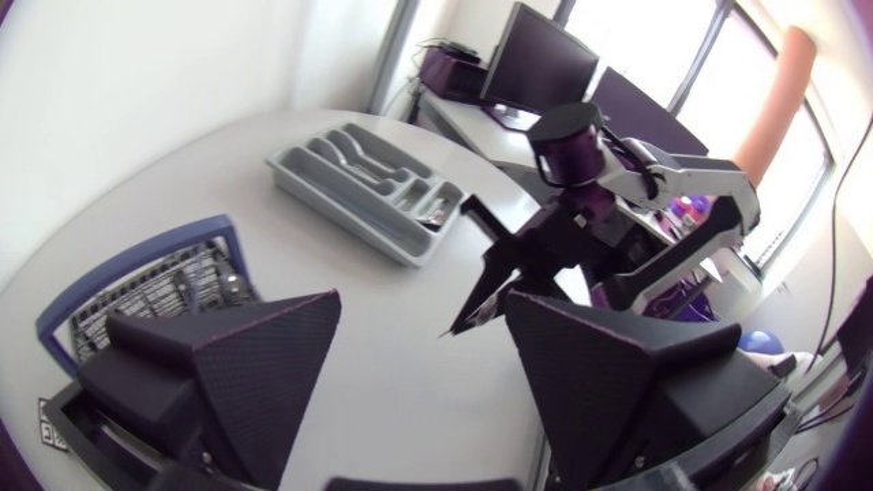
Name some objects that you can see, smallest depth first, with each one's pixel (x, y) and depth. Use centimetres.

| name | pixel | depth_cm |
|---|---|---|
| silver utensil | [434, 217] | 63.6 |
| gray cutlery tray | [351, 175] | 64.1 |
| black computer monitor | [536, 67] | 116.1 |
| black computer monitor | [630, 112] | 135.3 |

